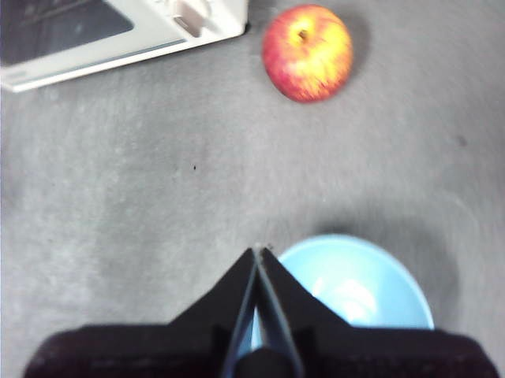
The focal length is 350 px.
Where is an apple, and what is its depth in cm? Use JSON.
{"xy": [306, 52], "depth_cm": 28.4}
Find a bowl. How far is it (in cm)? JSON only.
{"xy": [356, 285], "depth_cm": 27.7}
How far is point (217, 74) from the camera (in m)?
0.394
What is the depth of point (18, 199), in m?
0.489
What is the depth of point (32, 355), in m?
0.418
